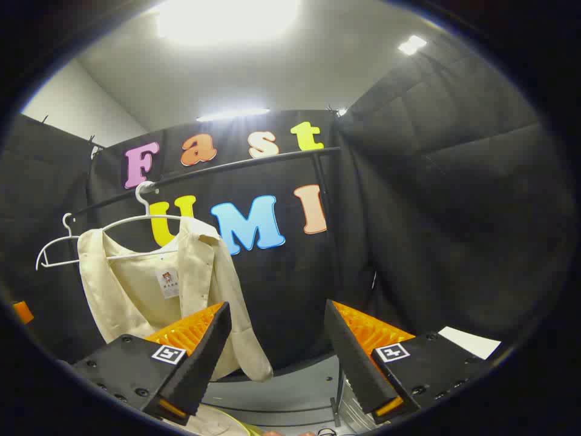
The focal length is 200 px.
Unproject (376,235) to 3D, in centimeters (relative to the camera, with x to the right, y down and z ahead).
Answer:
(50.9, 11.6, 106.2)

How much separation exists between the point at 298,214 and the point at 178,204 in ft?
2.31

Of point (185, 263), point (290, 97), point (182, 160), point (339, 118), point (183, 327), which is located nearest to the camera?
point (183, 327)

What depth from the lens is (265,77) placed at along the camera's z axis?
1.87 meters

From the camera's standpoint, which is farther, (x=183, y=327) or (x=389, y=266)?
(x=389, y=266)

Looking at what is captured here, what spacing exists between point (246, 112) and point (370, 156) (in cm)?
94.1

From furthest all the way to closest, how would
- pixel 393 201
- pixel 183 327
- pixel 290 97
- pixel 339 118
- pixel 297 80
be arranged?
1. pixel 290 97
2. pixel 297 80
3. pixel 339 118
4. pixel 393 201
5. pixel 183 327

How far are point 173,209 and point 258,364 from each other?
979 millimetres

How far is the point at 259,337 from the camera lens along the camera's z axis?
982mm

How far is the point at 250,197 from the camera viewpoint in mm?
1085

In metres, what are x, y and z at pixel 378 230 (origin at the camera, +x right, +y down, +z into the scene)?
(0.511, 0.078, 1.035)

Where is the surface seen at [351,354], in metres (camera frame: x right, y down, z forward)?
(0.035, 0.084, 0.076)

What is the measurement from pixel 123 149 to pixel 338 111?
5.588ft

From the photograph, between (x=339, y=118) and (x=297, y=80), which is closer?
(x=339, y=118)

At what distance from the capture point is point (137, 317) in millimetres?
277

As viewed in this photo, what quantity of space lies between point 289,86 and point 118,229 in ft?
9.02

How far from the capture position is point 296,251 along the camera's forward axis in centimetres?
111.0

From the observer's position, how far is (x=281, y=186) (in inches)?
44.93

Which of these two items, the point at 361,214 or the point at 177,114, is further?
the point at 177,114

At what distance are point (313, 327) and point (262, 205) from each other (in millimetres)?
971

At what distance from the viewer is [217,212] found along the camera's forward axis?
1.02m

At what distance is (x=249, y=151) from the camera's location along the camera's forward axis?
1138 mm

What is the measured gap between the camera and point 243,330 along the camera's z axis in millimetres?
436
